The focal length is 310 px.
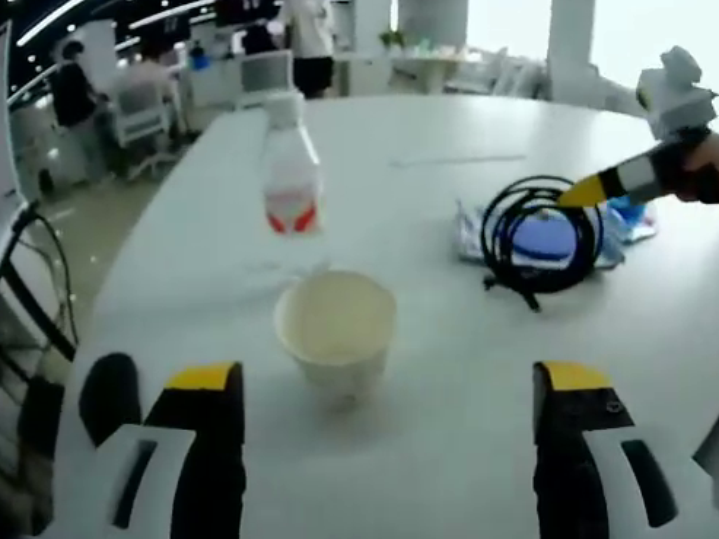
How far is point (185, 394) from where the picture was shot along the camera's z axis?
0.290 feet

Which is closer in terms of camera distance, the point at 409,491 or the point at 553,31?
the point at 409,491

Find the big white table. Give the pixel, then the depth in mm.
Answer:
(490, 375), 218 mm

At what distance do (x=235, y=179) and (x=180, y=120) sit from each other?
321.5 centimetres

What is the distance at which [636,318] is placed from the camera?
22.9 cm

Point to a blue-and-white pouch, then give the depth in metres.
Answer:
(549, 241), 0.315 metres

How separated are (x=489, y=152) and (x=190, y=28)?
3.42 metres

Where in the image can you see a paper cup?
[334, 331]

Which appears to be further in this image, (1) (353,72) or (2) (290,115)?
(1) (353,72)

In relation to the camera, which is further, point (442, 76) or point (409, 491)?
point (442, 76)

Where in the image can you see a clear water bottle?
[290,178]

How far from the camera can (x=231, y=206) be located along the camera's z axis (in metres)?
0.43

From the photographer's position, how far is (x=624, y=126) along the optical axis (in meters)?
0.93

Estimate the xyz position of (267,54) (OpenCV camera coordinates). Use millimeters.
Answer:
(-705, -1516, 1767)

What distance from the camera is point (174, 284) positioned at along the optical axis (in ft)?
1.00

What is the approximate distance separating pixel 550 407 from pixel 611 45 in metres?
3.10

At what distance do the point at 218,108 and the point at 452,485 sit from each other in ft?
15.63

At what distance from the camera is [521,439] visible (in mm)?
174

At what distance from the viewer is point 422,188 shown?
1.444 ft

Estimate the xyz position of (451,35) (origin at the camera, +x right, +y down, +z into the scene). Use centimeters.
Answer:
(140.5, -368.7, 371.4)

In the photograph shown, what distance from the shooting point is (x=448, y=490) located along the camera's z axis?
15.6 cm
